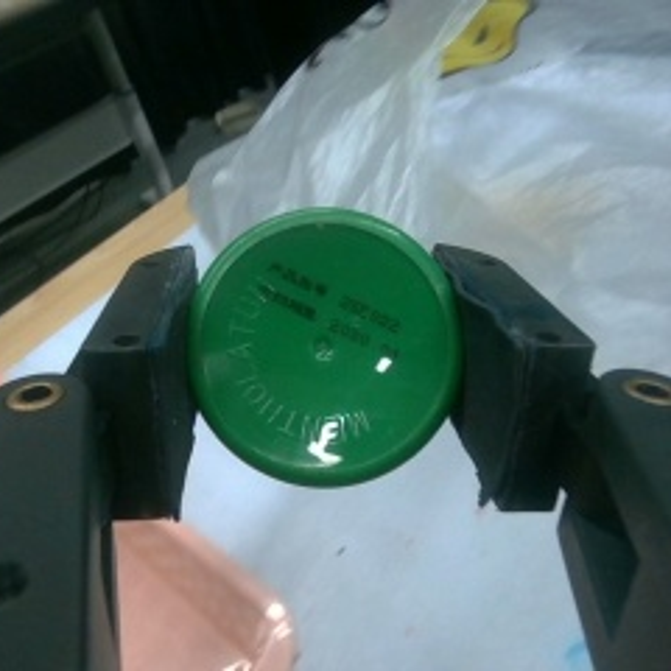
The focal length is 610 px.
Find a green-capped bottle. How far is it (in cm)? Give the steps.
Location: (325, 345)
Endpoints: (307, 212), (341, 484)
Span in pixels = sqrt((341 - 307)**2 + (484 - 212)**2) = 274 px
Actual span ~ 4.4 cm
Depth = focal length * actual span / span in pixels = 610 * 4.4 / 274 = 9.8 cm
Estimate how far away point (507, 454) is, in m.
0.084
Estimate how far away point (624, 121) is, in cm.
46.0
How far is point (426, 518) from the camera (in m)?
0.268
